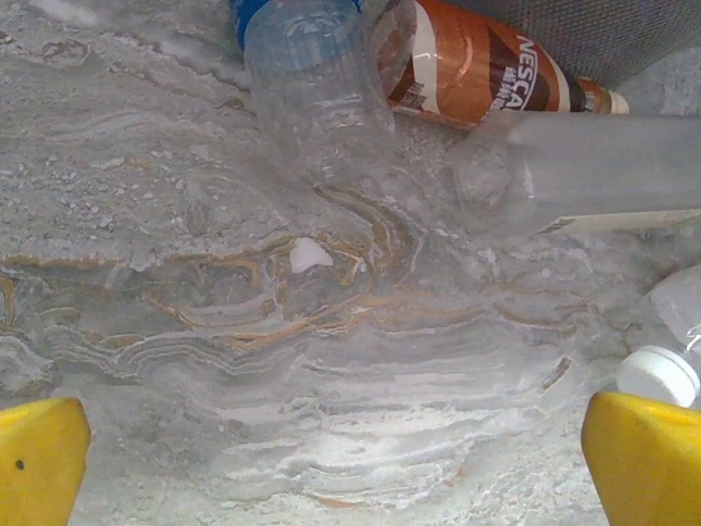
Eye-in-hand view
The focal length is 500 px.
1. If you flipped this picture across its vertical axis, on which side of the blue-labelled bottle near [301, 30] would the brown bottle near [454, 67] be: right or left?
left
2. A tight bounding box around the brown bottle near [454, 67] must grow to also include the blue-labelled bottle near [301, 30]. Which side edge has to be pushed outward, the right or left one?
left
